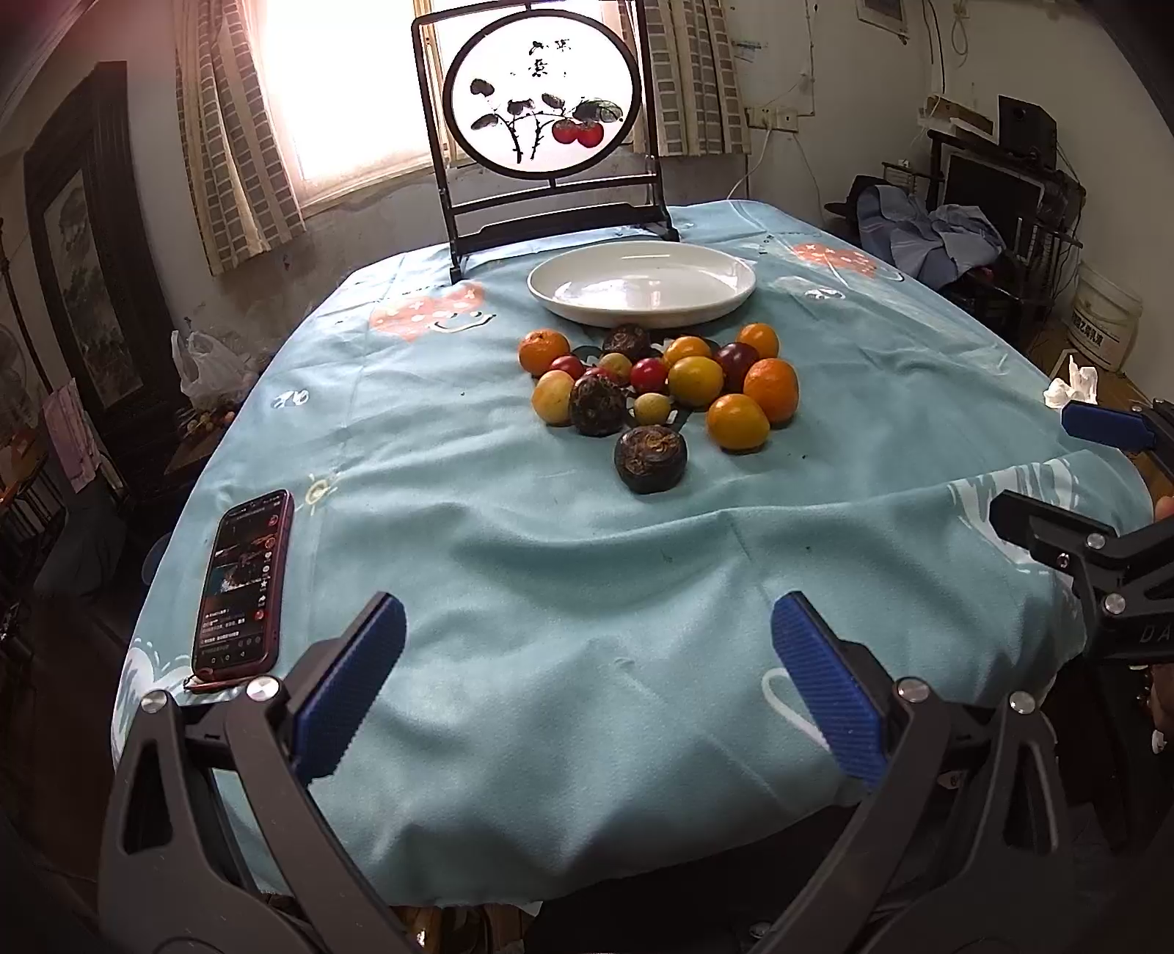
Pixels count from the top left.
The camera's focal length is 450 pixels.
Which side of the phone, left or right in the image, would need padding to protect it from a sideways knock against the dark brown fruit at x=650, y=455?
Right.

If this image were mirrored left-to-right, would the dark brown fruit at x=650, y=455 then be to the right or left of the phone?
Left.

